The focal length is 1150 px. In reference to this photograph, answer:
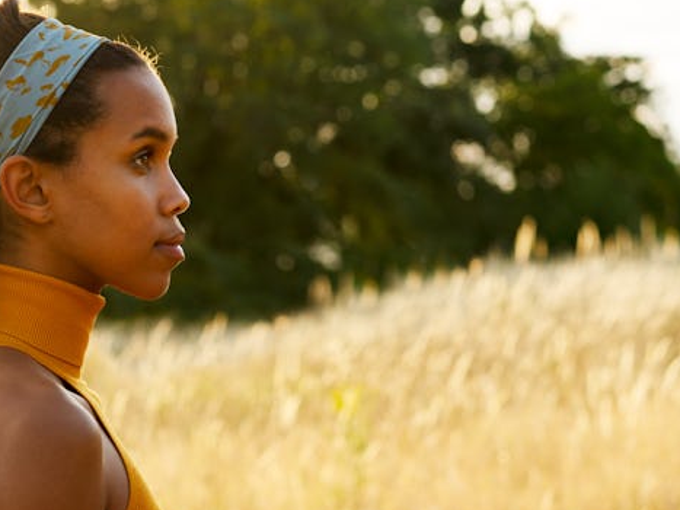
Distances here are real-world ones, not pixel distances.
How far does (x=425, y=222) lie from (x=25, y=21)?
77.0 feet

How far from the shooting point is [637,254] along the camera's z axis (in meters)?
14.0

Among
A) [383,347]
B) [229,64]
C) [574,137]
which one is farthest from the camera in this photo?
[574,137]

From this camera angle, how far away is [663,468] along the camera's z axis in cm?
468

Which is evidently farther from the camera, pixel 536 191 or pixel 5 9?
pixel 536 191

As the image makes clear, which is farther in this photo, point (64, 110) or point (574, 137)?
point (574, 137)

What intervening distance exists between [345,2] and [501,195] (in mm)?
5902

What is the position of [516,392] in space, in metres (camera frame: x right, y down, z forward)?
(1.12, 0.88, 7.43)

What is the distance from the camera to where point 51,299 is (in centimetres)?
154

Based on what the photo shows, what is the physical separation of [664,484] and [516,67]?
30252mm

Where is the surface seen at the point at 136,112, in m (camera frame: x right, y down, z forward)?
(-0.28, -0.20, 1.57)

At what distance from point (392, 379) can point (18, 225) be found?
705 centimetres

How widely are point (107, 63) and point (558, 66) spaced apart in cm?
3370

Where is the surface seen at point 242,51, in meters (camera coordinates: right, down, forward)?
(-2.07, -4.32, 24.27)

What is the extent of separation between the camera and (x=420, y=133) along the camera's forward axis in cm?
2713

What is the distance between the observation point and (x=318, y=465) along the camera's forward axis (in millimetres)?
5321

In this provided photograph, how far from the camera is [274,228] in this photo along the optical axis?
2394 cm

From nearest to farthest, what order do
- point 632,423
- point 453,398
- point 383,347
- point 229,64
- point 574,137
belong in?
point 632,423 < point 453,398 < point 383,347 < point 229,64 < point 574,137

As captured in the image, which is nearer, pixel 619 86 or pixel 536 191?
pixel 536 191

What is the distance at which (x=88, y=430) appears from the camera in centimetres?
133

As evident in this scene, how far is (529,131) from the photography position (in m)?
31.2

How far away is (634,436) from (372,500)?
51.3 inches

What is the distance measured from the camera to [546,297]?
10586 mm
